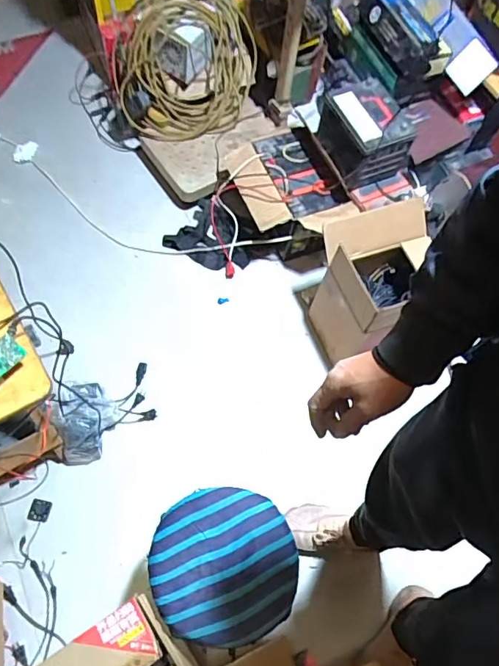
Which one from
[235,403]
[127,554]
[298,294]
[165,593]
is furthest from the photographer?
[298,294]

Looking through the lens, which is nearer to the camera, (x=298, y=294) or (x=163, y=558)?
(x=163, y=558)

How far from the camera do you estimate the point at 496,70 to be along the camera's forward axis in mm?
1512

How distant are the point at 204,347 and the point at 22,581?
768 mm

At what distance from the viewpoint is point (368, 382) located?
51.5 centimetres

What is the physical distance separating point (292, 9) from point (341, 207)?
532 millimetres

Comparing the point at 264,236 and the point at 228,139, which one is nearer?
the point at 264,236

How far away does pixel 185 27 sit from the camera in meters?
1.421

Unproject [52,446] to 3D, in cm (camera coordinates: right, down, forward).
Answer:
(-49.7, 28.9, 117.1)

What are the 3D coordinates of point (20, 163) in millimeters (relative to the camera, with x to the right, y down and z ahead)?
(-745, -544, 1578)

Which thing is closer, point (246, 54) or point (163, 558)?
point (163, 558)

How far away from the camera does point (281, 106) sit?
1.703m

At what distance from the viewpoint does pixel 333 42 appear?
5.643 feet

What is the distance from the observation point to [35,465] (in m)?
1.160

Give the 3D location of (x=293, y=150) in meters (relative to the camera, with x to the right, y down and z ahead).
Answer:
(0.128, -0.534, 1.504)

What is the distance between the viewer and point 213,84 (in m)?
1.593

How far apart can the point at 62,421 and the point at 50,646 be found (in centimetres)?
52.2

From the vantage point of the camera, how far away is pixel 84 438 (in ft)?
3.937

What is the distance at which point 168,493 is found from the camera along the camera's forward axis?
127.1cm

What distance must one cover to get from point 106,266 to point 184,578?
95.5 cm

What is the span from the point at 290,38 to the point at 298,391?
1.034 metres

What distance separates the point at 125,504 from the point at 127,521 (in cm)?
4.5

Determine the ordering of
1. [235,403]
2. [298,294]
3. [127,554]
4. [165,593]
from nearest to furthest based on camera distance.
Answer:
[165,593] → [127,554] → [235,403] → [298,294]
